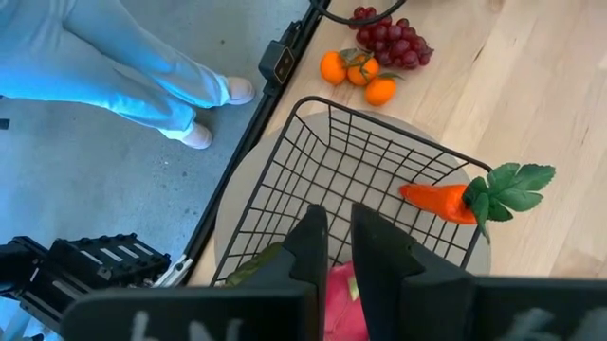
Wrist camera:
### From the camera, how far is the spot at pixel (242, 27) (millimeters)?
1321 mm

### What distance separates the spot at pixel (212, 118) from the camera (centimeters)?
128.1 cm

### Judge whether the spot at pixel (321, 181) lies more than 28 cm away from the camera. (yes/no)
yes

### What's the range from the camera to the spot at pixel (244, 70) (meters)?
1.292 m

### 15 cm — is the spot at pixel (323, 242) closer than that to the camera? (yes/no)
yes

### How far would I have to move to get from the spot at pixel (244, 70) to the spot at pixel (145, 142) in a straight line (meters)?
0.524 m

